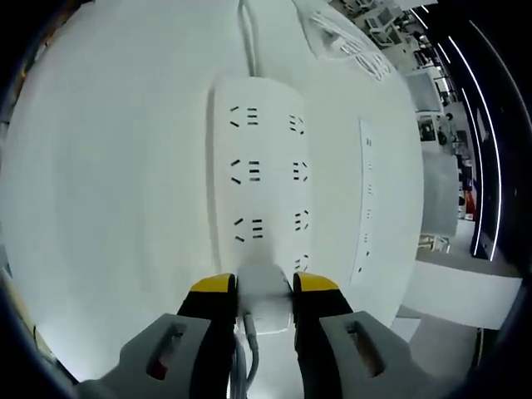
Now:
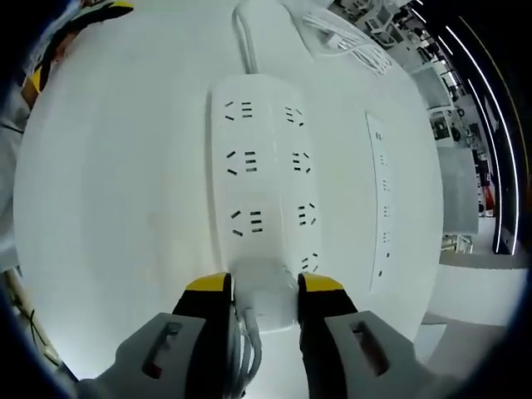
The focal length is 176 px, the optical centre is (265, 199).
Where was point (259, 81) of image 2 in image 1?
[265, 86]
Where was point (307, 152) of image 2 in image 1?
[306, 161]
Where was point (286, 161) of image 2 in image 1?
[287, 171]
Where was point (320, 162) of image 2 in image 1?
[315, 169]
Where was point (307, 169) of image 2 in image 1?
[305, 178]
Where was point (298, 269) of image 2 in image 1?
[292, 270]
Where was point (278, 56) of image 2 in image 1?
[282, 56]
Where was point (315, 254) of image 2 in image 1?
[306, 256]
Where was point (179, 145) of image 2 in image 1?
[179, 147]
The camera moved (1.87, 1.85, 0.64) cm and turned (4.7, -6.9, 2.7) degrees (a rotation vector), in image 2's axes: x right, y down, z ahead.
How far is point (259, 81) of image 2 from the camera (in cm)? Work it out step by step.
Same point in image 1: (265, 86)
Lens distortion: too large to triangulate
Estimated depth ≈ 14.1 cm
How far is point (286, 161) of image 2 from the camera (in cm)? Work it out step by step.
Same point in image 1: (287, 171)
Lens distortion: small
Without the rotation = (287, 171) rotated by (-4.7, 6.9, -2.7) degrees = (308, 184)
Disparity in y = 184 - 161 = 23 px
Pixels from centre = 184 - 199 = -15 px
Depth = (focal length * move down - pixels from centre * move ahead) / disparity = (176 * 1.85 - (-15) * 0.64) / 23 = (325.6 - (-9.6)) / 23 = 335.2 / 23 = 14.6 cm
